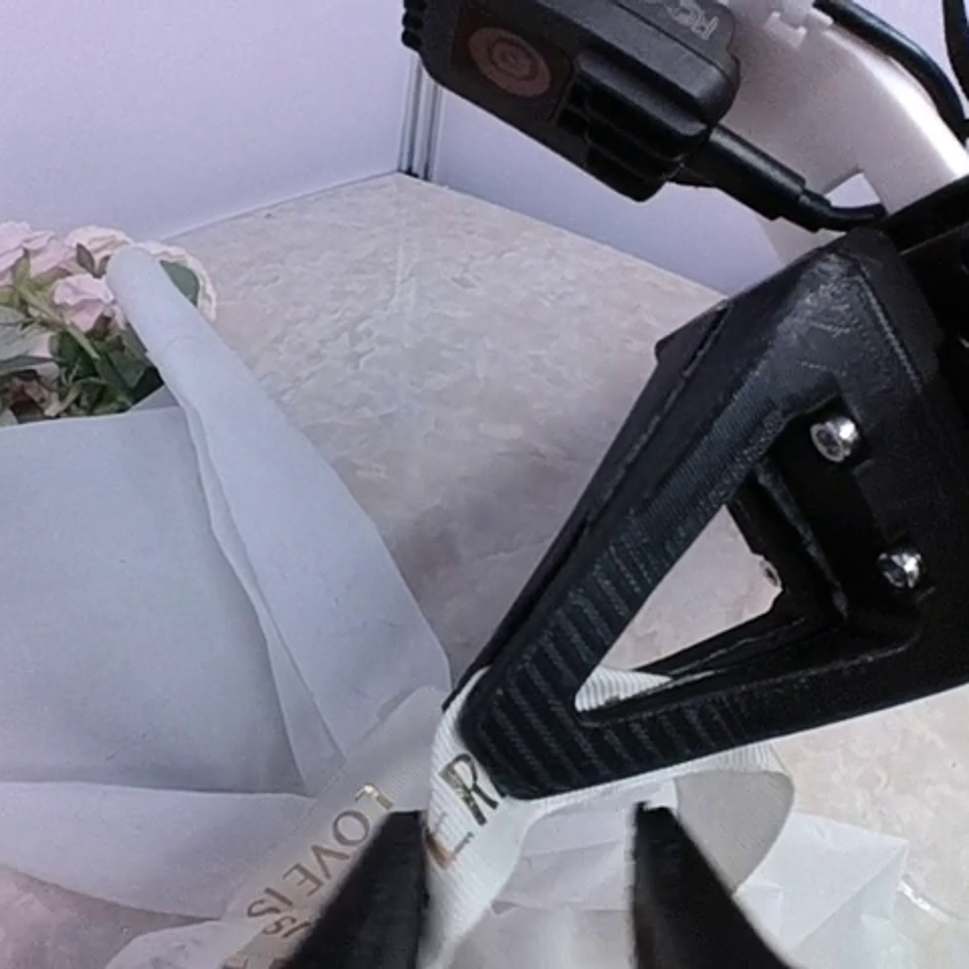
How far is the paper near [77, 608] laterally from where the fingertips are?
Answer: 0.143 metres to the left, approximately.
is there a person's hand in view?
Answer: No, there's no hand visible.
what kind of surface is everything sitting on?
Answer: It's a pale beige surface with a mottled, stone-like pattern.
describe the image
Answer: A black robot gripper is at a white ribbon with gold lettering, next to a bouquet of pale pink flowers in whitish wrapping, with another arm's black camera module at the top.
How much more must the gripper move forward for its fingers to be level with the paper near [77, 608]?
Answer: About 0.098 metres, forward only.
